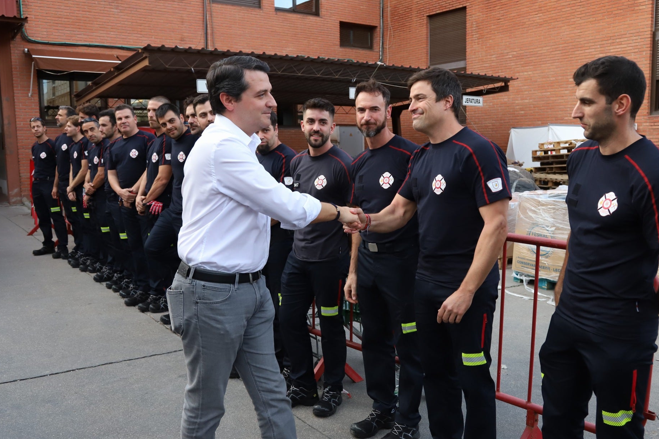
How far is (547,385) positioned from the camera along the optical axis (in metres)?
2.61

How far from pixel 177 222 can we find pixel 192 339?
11.6ft

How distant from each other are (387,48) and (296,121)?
499cm

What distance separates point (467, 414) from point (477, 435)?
0.11 metres

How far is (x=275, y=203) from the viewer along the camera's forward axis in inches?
105

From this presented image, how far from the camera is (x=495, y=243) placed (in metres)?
2.78

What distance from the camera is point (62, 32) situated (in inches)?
644

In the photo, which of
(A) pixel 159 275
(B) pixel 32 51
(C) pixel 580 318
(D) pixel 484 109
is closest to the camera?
(C) pixel 580 318

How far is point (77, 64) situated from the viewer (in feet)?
53.0

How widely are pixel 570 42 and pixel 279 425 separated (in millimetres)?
16711

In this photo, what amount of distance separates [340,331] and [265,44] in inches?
680

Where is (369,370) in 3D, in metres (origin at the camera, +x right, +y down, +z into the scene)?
(0.27, 1.00, 3.83)

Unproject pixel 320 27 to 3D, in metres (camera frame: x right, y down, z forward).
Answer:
(-0.33, -6.93, 21.11)

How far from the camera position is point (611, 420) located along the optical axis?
2.33 metres

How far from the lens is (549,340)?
2.60 metres

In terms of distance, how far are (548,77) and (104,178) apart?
1375 centimetres

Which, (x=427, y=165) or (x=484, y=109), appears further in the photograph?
(x=484, y=109)

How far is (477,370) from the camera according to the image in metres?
2.89

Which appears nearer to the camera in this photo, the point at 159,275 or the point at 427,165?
the point at 427,165

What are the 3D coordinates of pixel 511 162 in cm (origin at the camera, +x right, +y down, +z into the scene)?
(528, -166, 1662)

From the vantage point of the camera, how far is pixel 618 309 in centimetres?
232

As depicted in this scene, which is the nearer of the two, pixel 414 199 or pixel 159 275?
pixel 414 199

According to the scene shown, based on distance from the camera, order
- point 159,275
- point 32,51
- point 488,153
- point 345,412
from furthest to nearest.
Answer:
point 32,51 → point 159,275 → point 345,412 → point 488,153
